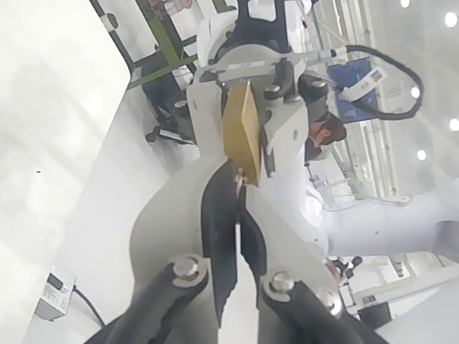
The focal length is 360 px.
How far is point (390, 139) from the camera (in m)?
5.28
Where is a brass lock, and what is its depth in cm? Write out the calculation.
Position in the image: (242, 133)
Opposite edges: (241, 84), (241, 175)
Size in pixels = 175 - 84 = 91 px
Real size ≈ 3.8 cm
Depth = focal length * real size / size in pixels = 360 * 3.8 / 91 = 15.0 cm
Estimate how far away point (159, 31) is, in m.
1.69
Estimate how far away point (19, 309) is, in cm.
26.1
